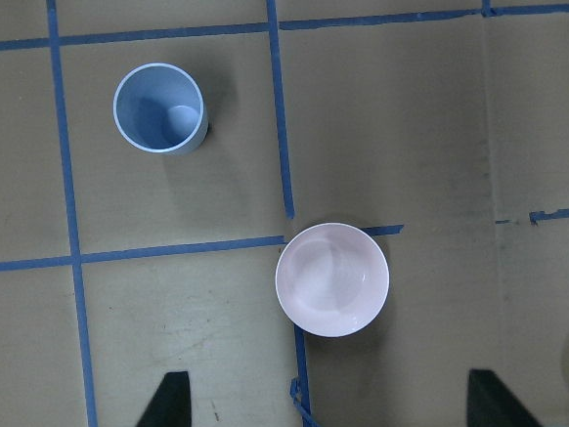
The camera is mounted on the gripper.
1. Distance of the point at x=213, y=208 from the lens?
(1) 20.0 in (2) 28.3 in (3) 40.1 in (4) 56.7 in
1
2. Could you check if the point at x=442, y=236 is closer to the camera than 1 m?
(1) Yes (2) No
1
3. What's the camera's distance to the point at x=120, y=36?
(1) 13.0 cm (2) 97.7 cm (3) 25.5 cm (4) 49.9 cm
4
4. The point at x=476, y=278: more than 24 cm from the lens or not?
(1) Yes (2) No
1
